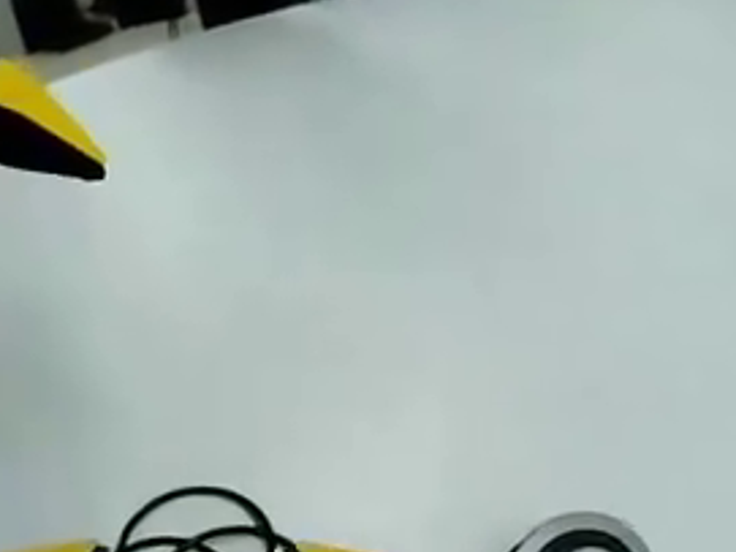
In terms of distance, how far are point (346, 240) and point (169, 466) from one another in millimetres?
121

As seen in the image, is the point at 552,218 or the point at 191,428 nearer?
the point at 191,428

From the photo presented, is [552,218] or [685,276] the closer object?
[685,276]

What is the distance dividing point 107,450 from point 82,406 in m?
0.022

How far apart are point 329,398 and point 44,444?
0.095 metres

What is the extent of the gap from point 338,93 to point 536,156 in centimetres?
14.0

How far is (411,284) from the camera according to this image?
0.727 ft

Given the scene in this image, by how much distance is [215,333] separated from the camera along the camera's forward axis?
201 millimetres

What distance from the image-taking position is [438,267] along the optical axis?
0.229 metres

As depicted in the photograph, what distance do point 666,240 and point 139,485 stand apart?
0.237 meters

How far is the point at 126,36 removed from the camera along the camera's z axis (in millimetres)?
3113

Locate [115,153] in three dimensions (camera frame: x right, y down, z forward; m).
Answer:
(-0.148, -0.074, 0.313)

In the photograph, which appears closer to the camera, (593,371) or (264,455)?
(264,455)

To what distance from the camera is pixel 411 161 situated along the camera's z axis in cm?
29.3

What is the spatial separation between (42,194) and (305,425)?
21.7 cm

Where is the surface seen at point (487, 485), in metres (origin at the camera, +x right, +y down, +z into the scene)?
(0.037, 0.058, 0.156)

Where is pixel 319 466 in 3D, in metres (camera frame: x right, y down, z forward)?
(-0.012, 0.055, 0.161)

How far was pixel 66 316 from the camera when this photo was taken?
8.11 inches

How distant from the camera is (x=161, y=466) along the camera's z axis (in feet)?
0.518

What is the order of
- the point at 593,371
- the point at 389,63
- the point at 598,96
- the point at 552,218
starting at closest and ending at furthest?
the point at 593,371 < the point at 552,218 < the point at 598,96 < the point at 389,63

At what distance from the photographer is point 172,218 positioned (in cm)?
25.8

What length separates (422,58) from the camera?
41.4 cm

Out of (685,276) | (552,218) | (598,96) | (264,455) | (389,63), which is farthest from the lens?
(389,63)
